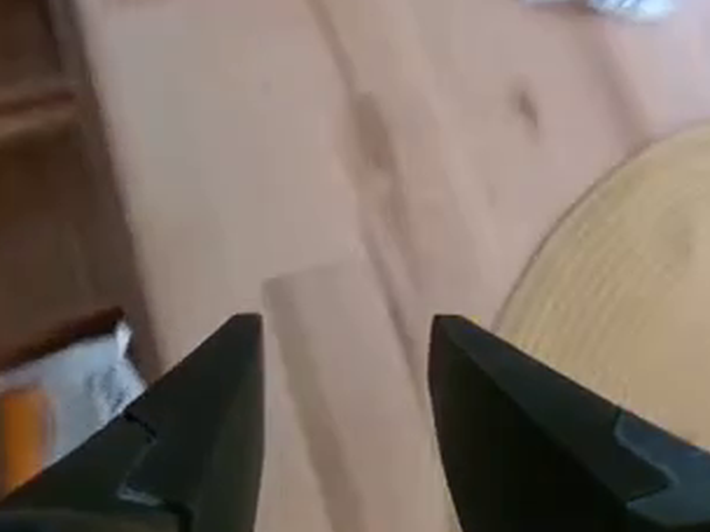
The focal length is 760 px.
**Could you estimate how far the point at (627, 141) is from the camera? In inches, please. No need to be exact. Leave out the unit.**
13

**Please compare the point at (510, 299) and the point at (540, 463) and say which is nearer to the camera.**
point at (540, 463)

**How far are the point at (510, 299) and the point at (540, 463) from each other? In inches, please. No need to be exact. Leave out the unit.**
9

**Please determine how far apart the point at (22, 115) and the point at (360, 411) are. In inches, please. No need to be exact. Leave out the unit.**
6

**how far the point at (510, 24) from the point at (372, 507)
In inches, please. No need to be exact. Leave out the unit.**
8

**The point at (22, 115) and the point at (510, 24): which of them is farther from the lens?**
point at (510, 24)

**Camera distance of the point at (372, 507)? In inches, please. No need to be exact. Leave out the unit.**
11

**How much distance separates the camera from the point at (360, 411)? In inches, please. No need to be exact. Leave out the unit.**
11

